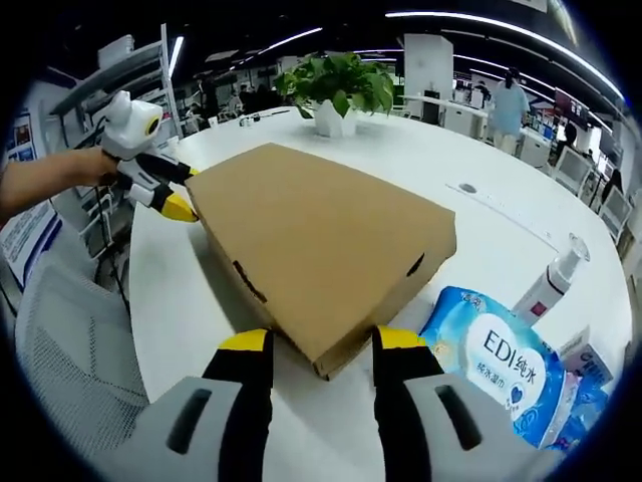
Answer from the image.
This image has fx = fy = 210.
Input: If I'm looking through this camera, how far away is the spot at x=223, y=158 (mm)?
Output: Close to 587 millimetres.
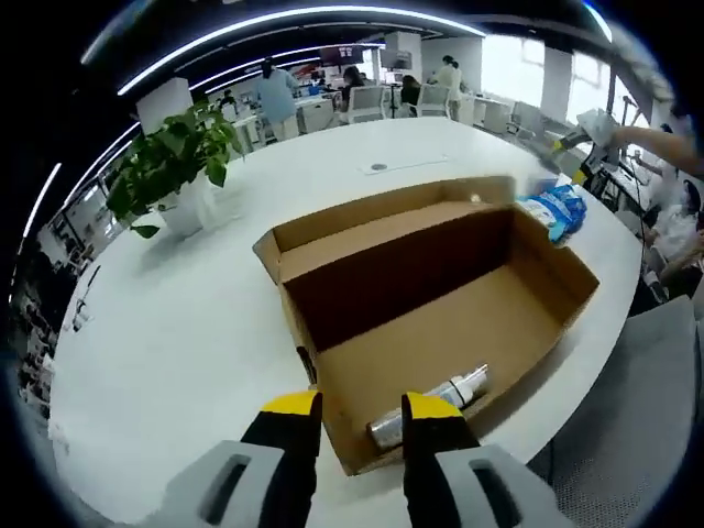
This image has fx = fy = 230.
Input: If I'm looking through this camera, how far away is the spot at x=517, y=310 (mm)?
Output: Close to 241 millimetres.
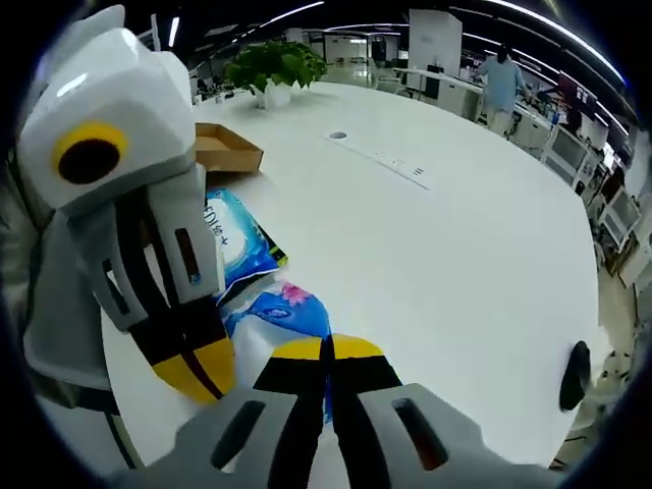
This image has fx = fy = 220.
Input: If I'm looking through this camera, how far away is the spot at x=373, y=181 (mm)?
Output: Close to 331 millimetres.
